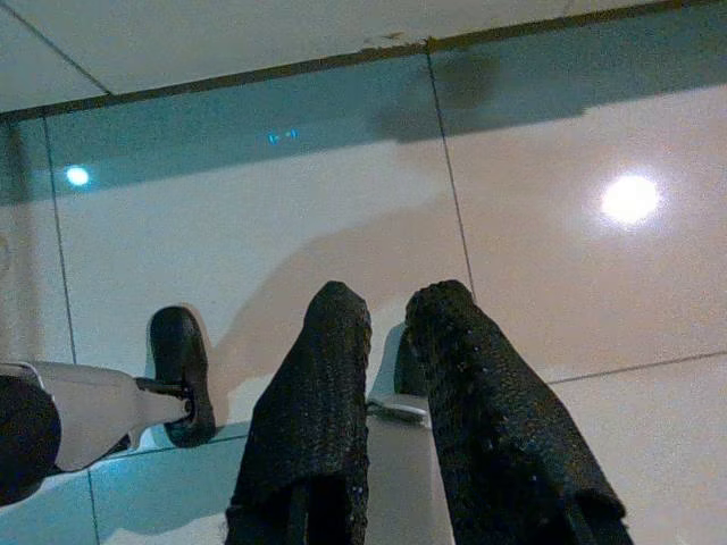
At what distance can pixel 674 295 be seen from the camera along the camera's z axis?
609mm

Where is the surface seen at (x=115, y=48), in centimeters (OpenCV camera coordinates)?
(-27.3, -24.1, 50.3)

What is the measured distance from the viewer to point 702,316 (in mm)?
605

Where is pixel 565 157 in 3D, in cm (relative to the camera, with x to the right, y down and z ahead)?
(27.6, -15.0, 62.8)

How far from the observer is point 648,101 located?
0.626 meters

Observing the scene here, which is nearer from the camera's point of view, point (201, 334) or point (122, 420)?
point (122, 420)

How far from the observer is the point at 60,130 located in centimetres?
64.6

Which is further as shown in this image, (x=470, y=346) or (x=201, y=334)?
(x=201, y=334)

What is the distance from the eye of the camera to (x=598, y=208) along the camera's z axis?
61.5 centimetres

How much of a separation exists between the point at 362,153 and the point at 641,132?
383mm

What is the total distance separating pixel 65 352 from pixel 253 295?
27.6 centimetres

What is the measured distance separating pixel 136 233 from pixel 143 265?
1.79 inches

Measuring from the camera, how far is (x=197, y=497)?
61.5 cm

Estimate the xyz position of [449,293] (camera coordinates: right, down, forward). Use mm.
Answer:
(17, 5, 93)

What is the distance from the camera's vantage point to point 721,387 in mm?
594

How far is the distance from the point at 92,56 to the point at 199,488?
1.811ft

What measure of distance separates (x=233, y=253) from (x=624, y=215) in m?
0.532

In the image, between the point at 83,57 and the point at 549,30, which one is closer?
the point at 83,57

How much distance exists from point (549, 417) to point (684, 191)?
2.321ft

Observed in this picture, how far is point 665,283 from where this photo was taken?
0.611 metres

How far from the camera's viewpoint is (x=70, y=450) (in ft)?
1.079

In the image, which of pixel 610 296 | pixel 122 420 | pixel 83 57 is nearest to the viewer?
pixel 122 420

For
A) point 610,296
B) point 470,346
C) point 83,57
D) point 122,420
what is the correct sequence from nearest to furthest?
point 470,346 < point 122,420 < point 83,57 < point 610,296
